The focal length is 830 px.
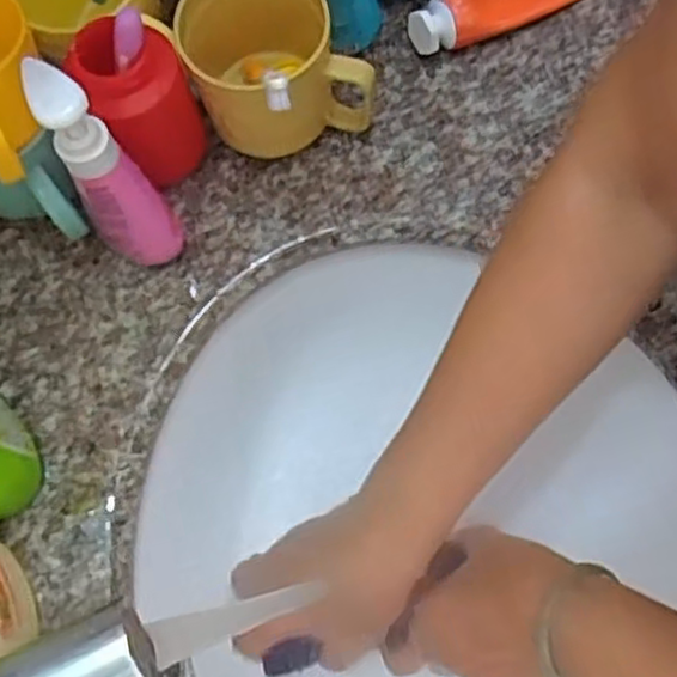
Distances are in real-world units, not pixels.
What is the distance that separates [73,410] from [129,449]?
41mm

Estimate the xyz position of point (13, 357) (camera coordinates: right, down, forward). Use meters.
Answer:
(-0.193, 0.010, 0.505)

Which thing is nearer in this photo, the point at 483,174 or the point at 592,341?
the point at 592,341

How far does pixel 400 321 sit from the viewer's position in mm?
575

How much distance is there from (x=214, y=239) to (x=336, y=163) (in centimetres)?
9.2

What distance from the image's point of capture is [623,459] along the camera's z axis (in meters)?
0.526

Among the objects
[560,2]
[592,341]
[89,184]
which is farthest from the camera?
[560,2]

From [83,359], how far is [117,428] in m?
0.048

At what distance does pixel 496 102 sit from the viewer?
536mm

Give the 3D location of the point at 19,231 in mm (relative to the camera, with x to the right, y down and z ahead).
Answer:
(-198, -68, 527)

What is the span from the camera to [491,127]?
0.530 metres

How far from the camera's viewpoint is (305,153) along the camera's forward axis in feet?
1.734

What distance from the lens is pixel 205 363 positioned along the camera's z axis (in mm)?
544

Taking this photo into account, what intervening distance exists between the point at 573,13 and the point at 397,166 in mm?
165

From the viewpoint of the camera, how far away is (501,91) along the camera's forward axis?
0.537 metres

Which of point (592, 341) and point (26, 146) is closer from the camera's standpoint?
point (592, 341)

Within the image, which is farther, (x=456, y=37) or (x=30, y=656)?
(x=456, y=37)

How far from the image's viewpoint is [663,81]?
0.302 m

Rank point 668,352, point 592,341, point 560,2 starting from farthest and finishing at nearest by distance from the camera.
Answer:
point 560,2 > point 668,352 > point 592,341

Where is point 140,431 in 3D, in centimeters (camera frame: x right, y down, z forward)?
(-11.4, 5.3, 49.1)

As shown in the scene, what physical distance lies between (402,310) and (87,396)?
212 mm

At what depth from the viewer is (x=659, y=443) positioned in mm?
520

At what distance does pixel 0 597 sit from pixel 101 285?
18.7 cm
